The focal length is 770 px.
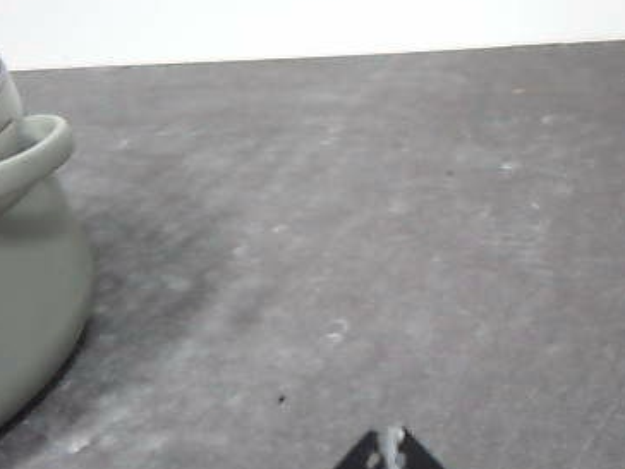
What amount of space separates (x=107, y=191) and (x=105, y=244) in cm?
9.2

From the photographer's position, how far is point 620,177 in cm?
46.8

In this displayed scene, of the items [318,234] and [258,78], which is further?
[258,78]

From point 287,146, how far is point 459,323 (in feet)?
0.937

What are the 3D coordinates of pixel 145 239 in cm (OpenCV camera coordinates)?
(-10.6, 0.4, 50.8)

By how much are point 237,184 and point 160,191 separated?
5.8 centimetres

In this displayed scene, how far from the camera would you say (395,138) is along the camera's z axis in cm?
59.1

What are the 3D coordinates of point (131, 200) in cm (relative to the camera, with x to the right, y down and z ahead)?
(-12.7, -2.3, 56.7)

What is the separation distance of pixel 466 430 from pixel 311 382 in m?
0.078

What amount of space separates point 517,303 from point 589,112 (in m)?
0.259

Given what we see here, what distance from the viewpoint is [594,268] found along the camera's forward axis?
0.384 meters

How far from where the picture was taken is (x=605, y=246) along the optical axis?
0.401 metres

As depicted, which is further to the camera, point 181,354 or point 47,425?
point 181,354

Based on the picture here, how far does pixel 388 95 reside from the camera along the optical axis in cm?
68.4

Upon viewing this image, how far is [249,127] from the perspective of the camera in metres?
0.663

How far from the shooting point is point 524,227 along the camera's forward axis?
0.436 metres

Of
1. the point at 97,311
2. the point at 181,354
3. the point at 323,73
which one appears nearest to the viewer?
the point at 181,354

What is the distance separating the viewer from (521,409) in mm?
304

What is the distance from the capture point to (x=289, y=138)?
24.71 inches

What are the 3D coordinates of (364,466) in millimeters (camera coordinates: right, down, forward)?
(7, 33, 108)

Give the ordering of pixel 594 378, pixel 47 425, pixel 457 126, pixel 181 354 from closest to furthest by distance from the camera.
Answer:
pixel 594 378, pixel 47 425, pixel 181 354, pixel 457 126

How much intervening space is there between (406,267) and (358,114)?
0.851 ft

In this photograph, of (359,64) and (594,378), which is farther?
(359,64)
